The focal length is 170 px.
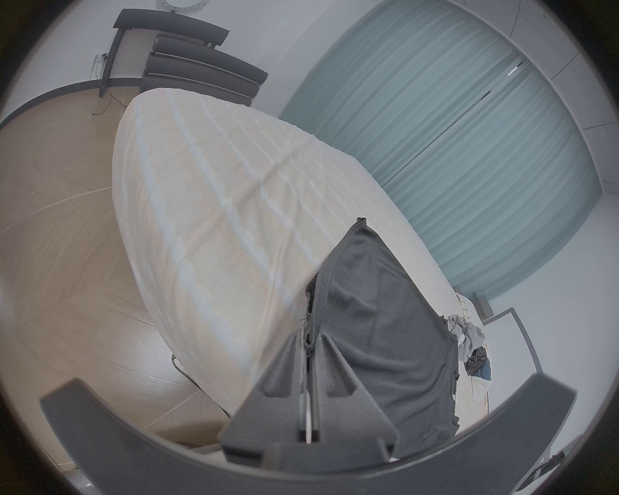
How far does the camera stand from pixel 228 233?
17.1cm

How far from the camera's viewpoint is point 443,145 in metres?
1.079

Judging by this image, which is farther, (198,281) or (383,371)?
(383,371)

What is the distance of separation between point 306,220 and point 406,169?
5.081ft

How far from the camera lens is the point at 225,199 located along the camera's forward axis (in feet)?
0.627

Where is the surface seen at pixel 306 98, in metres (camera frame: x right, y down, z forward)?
(-0.030, -1.779, 1.587)

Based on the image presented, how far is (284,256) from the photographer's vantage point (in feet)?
0.666

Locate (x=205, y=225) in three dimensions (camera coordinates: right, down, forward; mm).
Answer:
(-109, -23, 158)

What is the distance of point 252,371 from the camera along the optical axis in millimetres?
117

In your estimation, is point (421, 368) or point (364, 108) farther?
point (364, 108)

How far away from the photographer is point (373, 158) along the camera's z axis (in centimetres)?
145.4

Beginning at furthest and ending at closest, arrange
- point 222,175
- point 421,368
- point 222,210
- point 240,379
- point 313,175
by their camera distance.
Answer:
point 313,175, point 421,368, point 222,175, point 222,210, point 240,379

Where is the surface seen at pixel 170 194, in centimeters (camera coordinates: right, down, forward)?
(-15.3, -5.9, 14.7)

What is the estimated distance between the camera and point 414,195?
4.481 feet

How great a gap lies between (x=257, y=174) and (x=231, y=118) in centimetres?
22.1

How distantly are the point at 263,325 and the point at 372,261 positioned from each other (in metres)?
0.267

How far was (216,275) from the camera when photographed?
0.463 feet

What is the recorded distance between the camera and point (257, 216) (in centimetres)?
21.0

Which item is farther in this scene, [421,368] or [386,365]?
[421,368]

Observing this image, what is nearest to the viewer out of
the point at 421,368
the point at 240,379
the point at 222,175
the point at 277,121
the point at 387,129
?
the point at 240,379

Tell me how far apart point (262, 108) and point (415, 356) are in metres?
2.496

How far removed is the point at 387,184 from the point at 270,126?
137.9cm

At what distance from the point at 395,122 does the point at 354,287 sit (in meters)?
1.743
